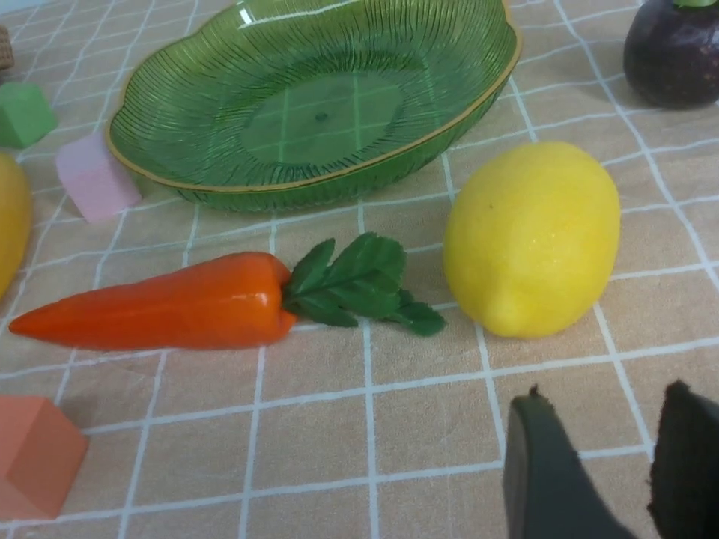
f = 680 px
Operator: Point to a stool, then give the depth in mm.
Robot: This image doesn't seem to have a stool in it.
Operator: How much distance separates the camera from the lemon? Tell me briefly.
Robot: Estimated at 238 mm.
Operator: What's the z-distance of the point at [214, 52] from the camera? Tell me briefly.
Robot: 487 mm.
